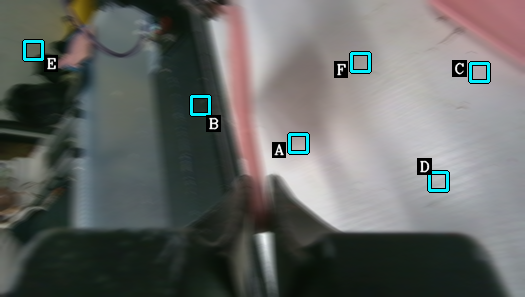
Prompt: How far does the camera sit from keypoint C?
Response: 7.3 in

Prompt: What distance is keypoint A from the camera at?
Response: 10.8 in

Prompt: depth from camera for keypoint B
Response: 15.4 in

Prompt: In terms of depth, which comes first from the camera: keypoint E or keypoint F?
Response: Keypoint F

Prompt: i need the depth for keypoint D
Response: 7.6 in

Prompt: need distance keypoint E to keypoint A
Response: 122.4 in

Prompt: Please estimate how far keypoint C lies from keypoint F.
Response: 3.5 in

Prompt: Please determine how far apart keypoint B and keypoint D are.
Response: 12.2 in

